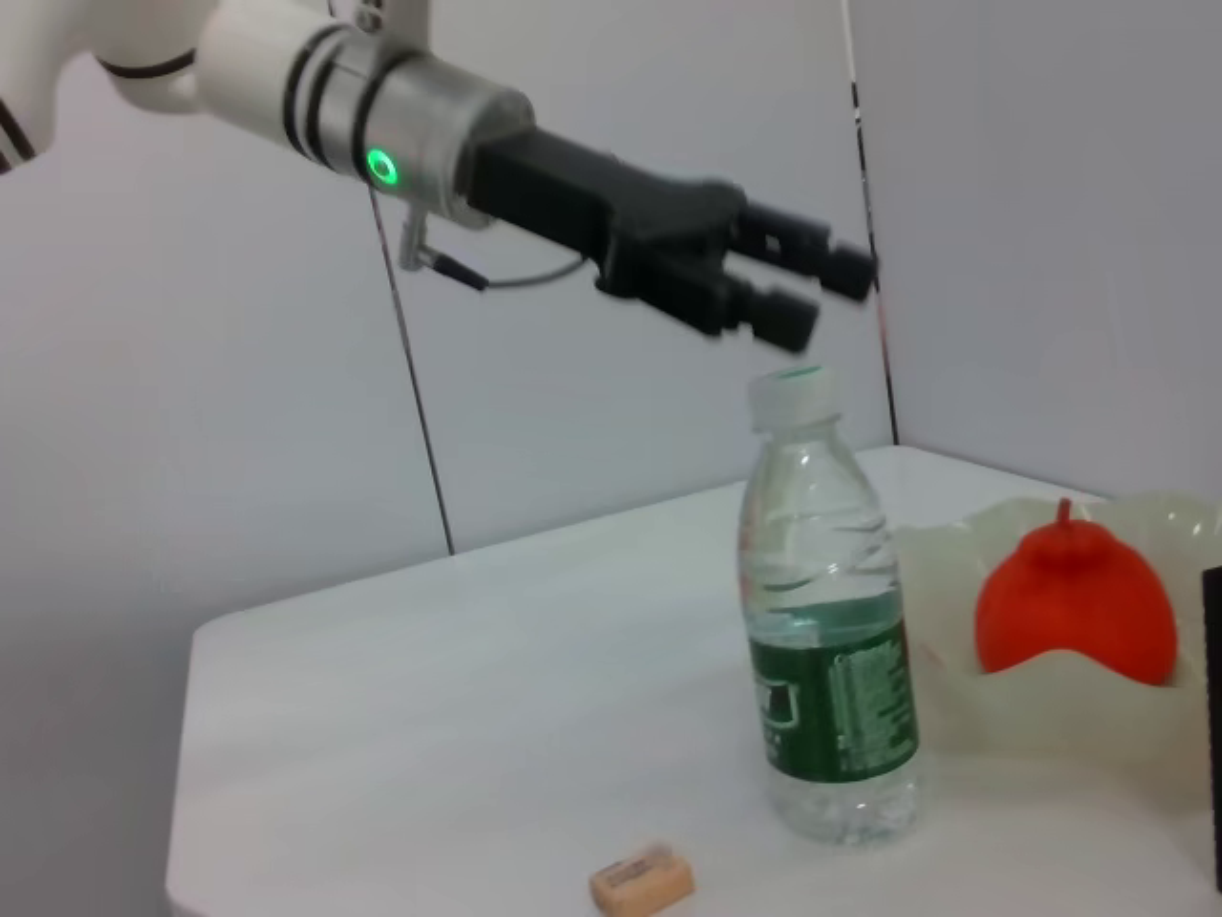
how long the cap is? Tell me briefly.
=> About 30 mm.
What's the bottle's width? Tell me briefly.
=> Close to 56 mm.
Sanity check: how long is the bottle really? Tell me briefly.
=> Somewhere around 178 mm.
The cap — how wide is it in reality? Tell me briefly.
=> Best guess: 20 mm.
How far away from the viewer does the tan eraser sit? Tell me briefly.
=> Maybe 419 mm.
